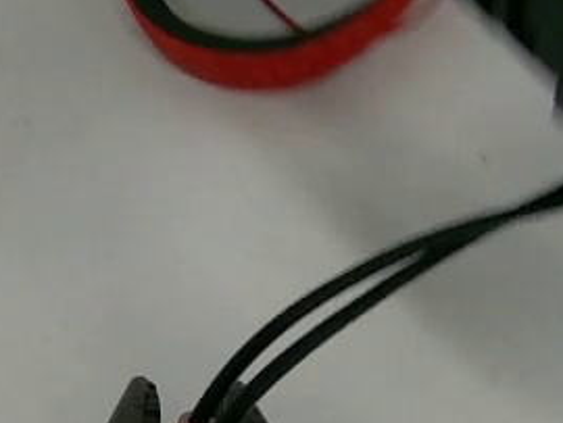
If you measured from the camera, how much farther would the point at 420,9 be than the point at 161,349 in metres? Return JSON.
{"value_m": 0.058}
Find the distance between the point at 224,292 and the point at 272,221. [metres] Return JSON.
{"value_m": 0.041}
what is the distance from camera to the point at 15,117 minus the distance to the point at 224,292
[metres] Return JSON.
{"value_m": 0.058}
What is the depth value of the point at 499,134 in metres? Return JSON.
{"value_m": 0.396}
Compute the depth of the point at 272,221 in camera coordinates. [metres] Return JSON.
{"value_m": 0.393}
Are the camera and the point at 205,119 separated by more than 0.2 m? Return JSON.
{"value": true}
